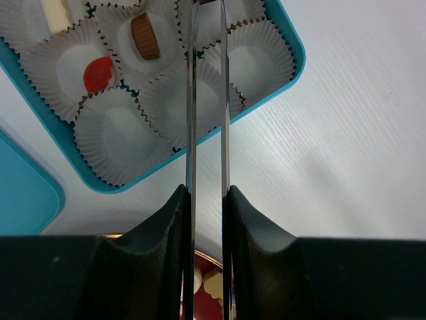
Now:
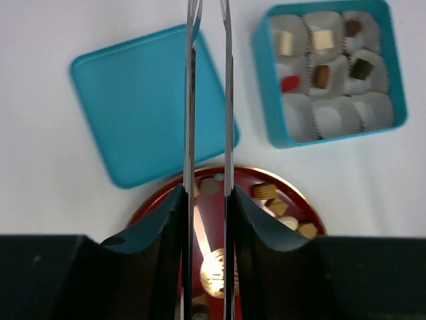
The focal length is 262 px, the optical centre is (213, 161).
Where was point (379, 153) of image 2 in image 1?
[302, 116]
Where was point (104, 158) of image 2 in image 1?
out of view
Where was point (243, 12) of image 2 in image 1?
out of view
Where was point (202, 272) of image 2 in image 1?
out of view
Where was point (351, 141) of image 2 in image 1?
[246, 117]
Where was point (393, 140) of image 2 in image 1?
[319, 84]
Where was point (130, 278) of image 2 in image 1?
on the gripper
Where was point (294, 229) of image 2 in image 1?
[196, 286]
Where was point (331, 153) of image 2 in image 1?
[219, 151]
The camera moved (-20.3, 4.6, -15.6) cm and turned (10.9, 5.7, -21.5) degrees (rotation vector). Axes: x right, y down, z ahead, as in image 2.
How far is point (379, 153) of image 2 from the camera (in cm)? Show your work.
Same point in image 1: (302, 116)
Lens distortion: small
Without the rotation = (302, 116) rotated by (-10.9, -5.7, 21.5) degrees = (275, 195)
Shift in x = 275 - 379 = -104 px
Pixels from centre = 275 - 213 = 62 px
Depth = (focal length * move right - pixels from centre * move ahead) / shift = (262 * (-20.3) - 62 * (-15.6)) / (-104) = (-5318.6 - (-967.2)) / (-104) = -4351.4 / (-104) = 41.8 cm
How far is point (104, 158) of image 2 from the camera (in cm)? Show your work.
Same point in image 1: out of view, so can't triangulate
Estimated depth ≈ 34.4 cm
